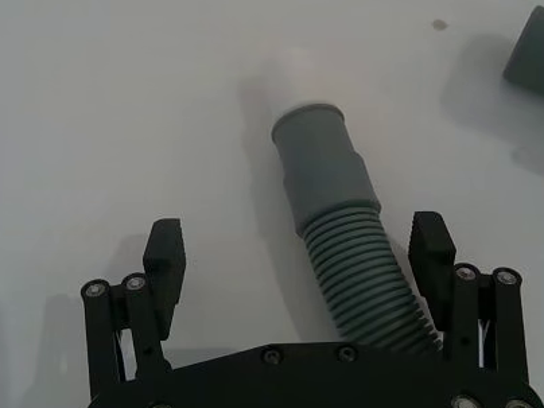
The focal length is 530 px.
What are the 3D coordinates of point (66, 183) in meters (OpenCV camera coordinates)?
(-0.068, -0.007, 0.176)

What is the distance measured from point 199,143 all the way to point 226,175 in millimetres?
16

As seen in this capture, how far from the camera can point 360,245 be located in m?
0.13

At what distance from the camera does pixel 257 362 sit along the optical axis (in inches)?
4.00

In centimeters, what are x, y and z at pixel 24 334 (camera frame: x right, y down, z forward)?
(-7.2, 3.8, 15.7)

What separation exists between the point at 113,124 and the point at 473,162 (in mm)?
121

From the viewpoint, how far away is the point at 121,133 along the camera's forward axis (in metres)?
0.18

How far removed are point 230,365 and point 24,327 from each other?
3.38 inches

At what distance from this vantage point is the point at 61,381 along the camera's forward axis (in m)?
0.15

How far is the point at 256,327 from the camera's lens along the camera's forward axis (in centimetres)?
14.9

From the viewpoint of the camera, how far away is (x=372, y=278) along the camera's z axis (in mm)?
140

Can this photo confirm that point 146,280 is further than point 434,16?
No

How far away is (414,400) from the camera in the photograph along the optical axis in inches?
3.65

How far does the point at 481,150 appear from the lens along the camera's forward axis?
0.561 ft

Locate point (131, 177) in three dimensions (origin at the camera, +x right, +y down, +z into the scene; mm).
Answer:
(-46, -9, 174)

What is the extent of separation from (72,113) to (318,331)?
0.11 meters

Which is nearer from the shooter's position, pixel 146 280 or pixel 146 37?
pixel 146 280

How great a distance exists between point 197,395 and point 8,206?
111 millimetres

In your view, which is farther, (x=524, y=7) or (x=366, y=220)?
(x=524, y=7)

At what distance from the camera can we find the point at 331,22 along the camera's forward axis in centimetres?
18.9

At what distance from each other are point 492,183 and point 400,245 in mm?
37
